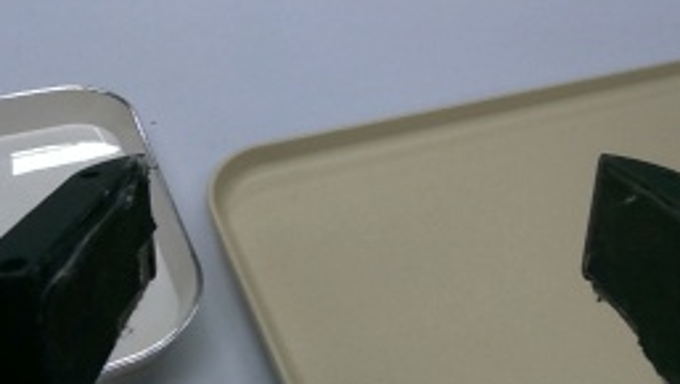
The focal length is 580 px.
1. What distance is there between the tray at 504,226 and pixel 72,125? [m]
0.215 m
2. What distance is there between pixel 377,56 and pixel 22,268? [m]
0.329 m
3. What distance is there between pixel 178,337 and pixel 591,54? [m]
0.362 m
